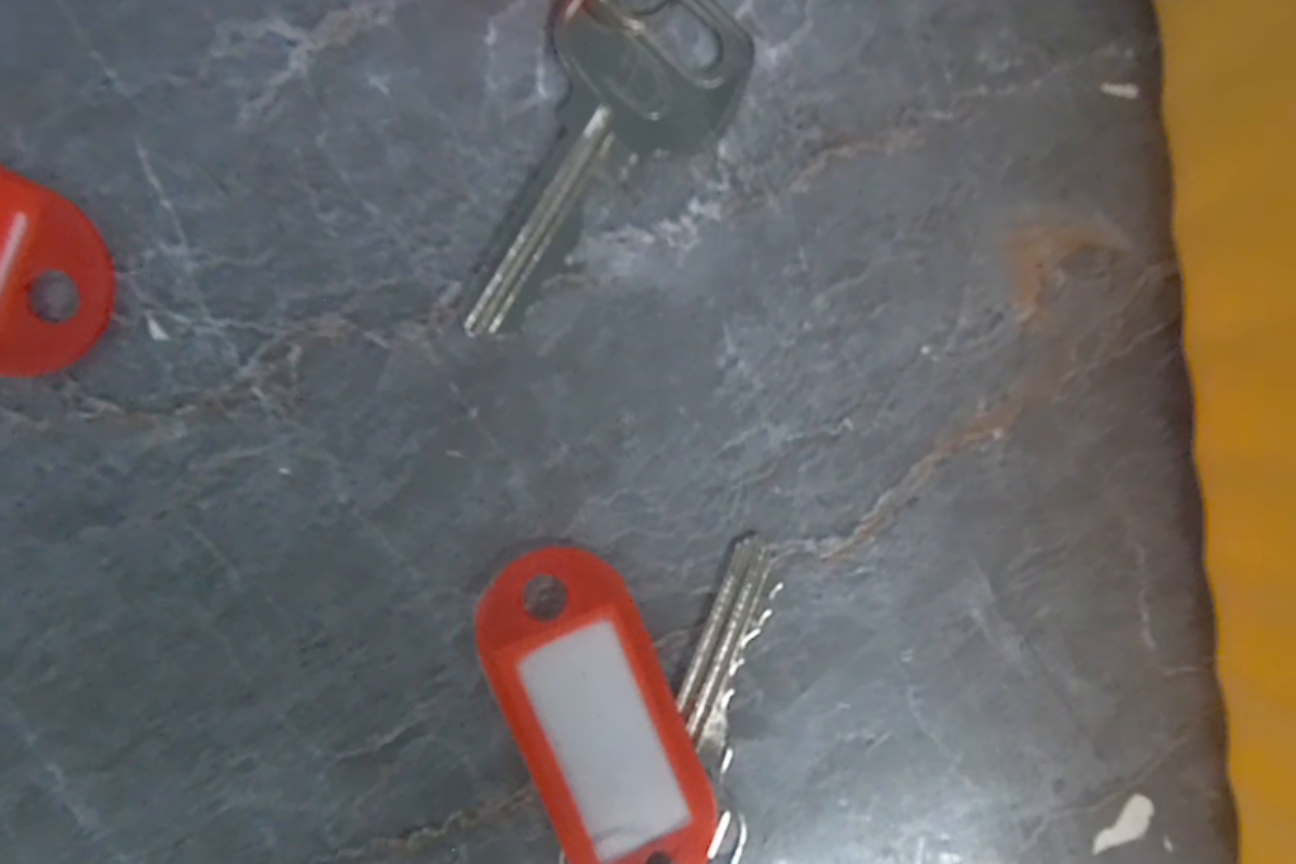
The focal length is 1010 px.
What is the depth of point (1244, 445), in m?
0.137
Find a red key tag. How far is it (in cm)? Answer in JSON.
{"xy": [558, 628], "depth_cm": 13.8}
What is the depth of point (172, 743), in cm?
13.3
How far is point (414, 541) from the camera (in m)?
0.136
